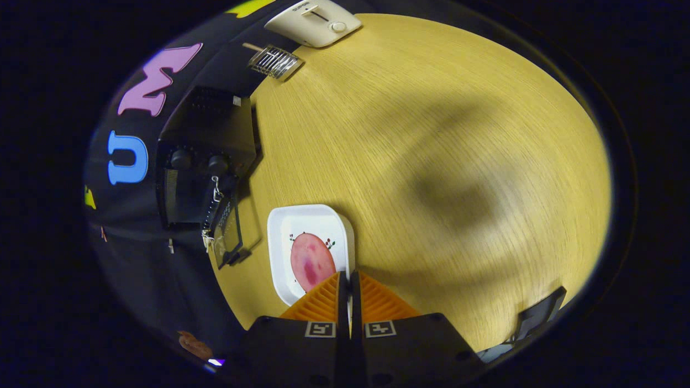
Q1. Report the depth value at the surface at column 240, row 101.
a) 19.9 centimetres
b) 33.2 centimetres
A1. b) 33.2 centimetres

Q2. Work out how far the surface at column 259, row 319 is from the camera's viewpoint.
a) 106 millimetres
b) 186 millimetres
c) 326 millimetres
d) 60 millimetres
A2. d) 60 millimetres

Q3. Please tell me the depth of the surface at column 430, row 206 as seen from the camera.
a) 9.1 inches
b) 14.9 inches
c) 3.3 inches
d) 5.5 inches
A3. d) 5.5 inches

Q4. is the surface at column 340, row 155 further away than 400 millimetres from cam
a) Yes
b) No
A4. b) No

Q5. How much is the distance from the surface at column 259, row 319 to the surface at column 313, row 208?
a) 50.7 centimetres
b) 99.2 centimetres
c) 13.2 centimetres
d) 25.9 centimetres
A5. c) 13.2 centimetres

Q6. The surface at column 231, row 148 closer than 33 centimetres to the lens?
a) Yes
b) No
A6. a) Yes

